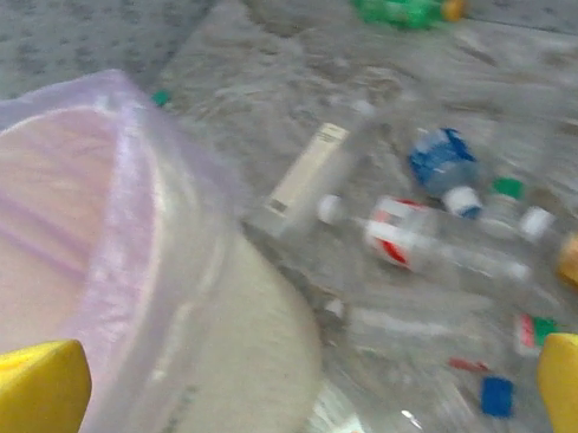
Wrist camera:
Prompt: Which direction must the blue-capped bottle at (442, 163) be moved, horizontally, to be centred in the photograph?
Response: Left

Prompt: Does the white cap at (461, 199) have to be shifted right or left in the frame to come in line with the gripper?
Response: Left

